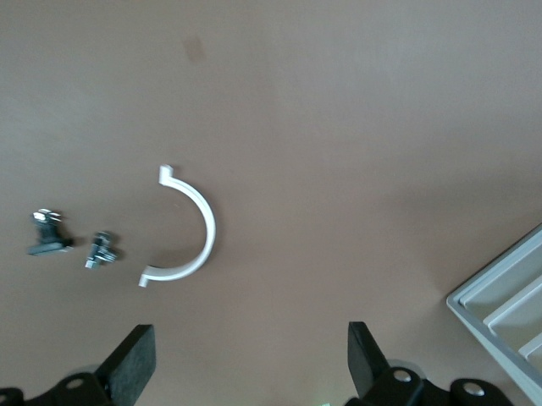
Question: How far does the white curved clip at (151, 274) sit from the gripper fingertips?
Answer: about 0.395 m

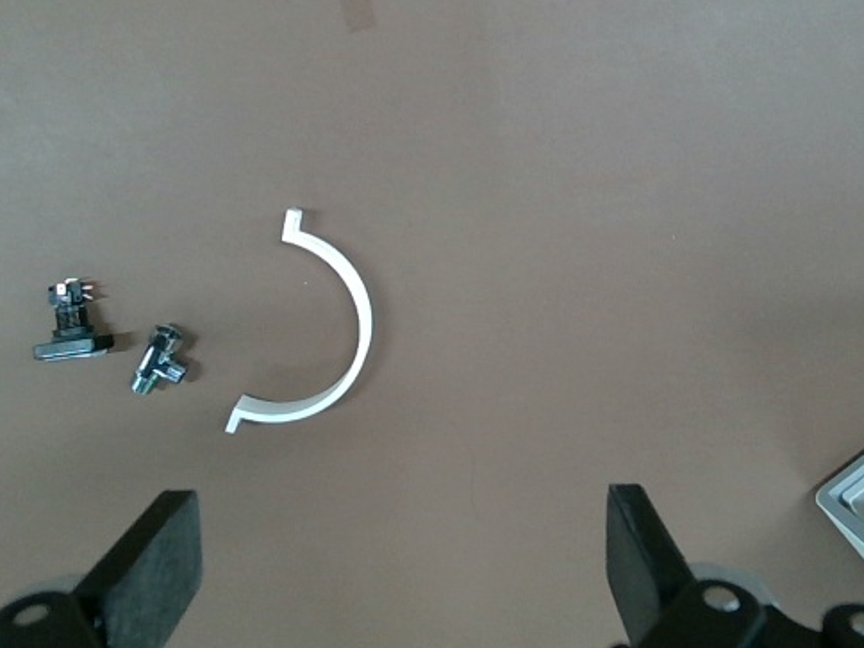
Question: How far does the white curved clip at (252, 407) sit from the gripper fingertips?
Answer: about 0.449 m

